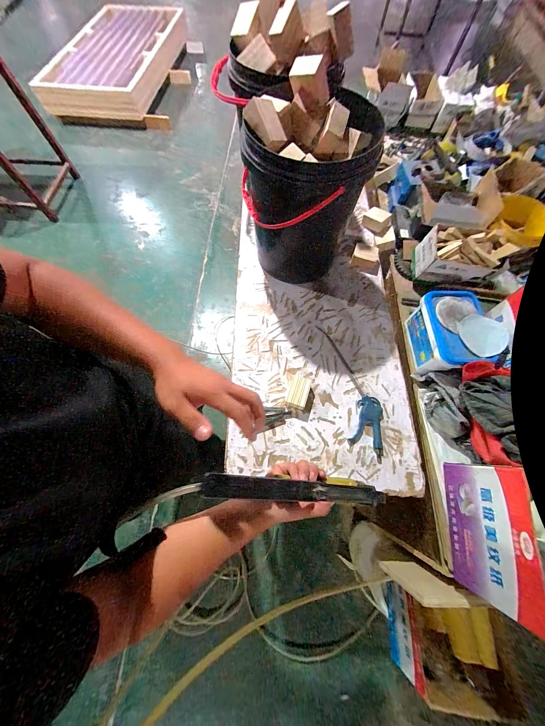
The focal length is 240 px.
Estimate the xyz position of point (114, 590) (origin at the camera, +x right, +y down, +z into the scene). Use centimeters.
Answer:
(-19.8, 28.5, 29.9)

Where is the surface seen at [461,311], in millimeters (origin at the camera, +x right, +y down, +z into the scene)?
(531, -145, 670)

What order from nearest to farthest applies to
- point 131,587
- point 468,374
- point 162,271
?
point 131,587 < point 468,374 < point 162,271

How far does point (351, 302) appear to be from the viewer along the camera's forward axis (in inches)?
32.54

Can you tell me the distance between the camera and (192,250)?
201.4 cm

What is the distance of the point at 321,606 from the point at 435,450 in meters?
1.185

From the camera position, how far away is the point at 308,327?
2.585ft

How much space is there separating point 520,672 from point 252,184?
152.9cm

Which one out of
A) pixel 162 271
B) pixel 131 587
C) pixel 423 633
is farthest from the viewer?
pixel 162 271

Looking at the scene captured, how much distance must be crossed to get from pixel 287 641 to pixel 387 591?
0.604 m

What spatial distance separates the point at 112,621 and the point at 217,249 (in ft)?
7.050

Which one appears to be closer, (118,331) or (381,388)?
(118,331)

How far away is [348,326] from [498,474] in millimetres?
512

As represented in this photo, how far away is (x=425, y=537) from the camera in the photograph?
664 mm

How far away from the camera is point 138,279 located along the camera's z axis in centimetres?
200.0

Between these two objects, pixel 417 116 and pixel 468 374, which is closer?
pixel 468 374

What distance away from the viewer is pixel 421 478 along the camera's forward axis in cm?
61.9

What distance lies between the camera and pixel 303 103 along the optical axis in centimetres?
56.5

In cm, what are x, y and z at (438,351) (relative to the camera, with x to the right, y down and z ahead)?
(45.8, -3.3, 65.9)

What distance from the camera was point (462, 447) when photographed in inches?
25.85

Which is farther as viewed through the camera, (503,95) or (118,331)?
(503,95)

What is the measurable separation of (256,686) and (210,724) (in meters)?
0.227

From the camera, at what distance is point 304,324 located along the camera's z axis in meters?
0.792
